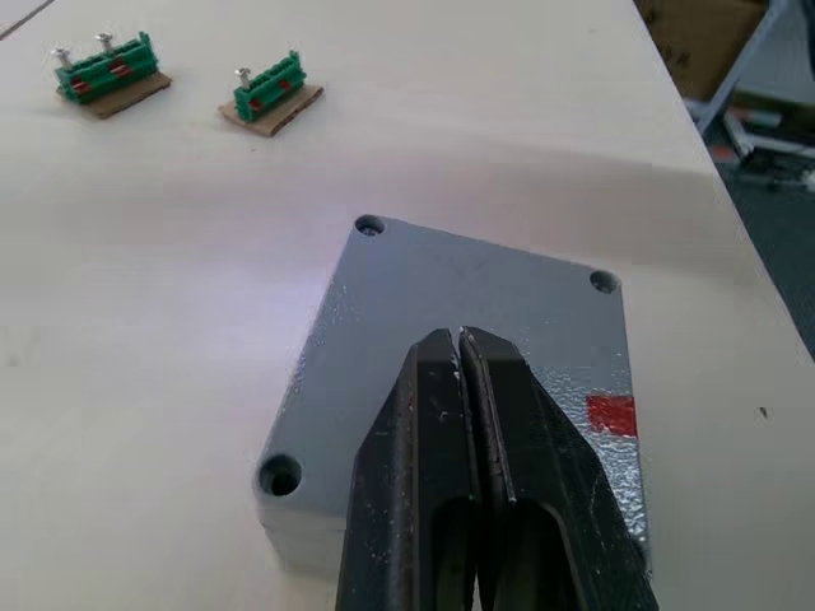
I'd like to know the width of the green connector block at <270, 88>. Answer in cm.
~1.6 centimeters
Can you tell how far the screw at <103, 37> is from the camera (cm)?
~22.8 centimeters
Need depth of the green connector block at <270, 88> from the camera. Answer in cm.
~23.5 centimeters
